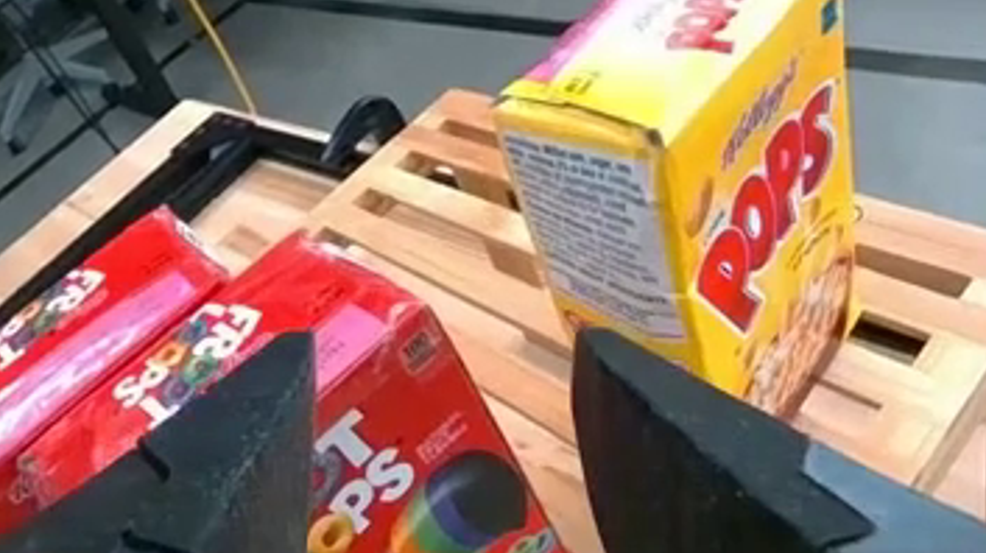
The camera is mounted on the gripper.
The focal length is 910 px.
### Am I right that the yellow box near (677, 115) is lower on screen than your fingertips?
no

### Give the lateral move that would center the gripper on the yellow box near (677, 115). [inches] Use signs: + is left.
-1.8

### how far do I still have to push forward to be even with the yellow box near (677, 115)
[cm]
6.7

